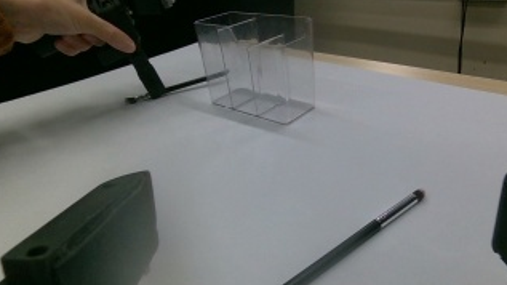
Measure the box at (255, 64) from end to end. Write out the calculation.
Real span: about 12.1 cm
Opposite edges: (255, 13), (255, 116)
Span in pixels = 116 - 13 = 103 px
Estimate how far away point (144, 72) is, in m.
0.445
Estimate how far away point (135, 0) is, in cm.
40.8
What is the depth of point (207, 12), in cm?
112.3
